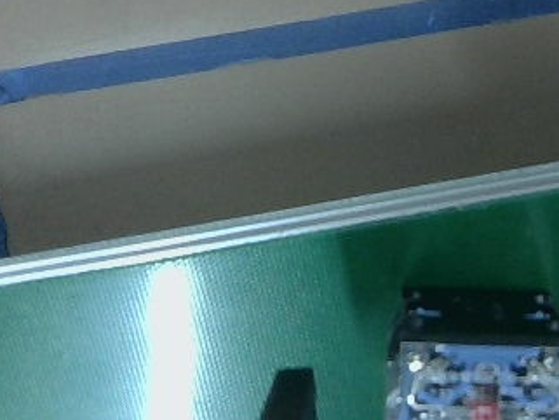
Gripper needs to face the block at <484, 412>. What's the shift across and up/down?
0.5cm to the right, 0.1cm down.
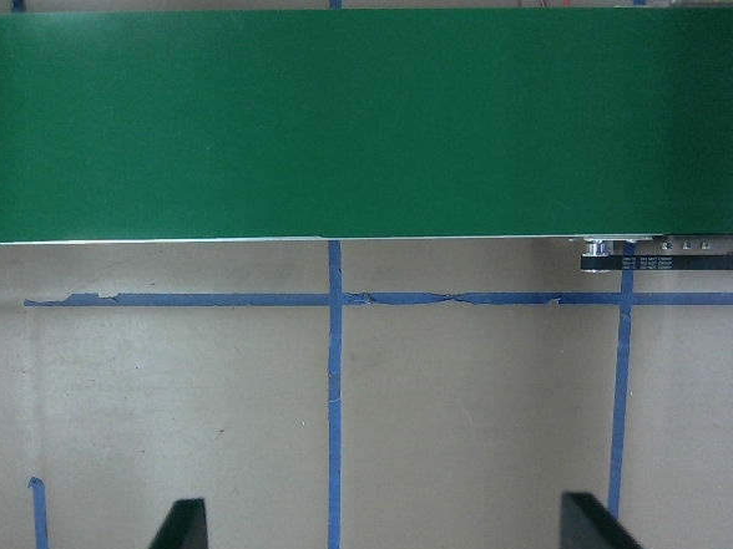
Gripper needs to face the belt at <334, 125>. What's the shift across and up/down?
1.4cm to the left, 14.7cm up.
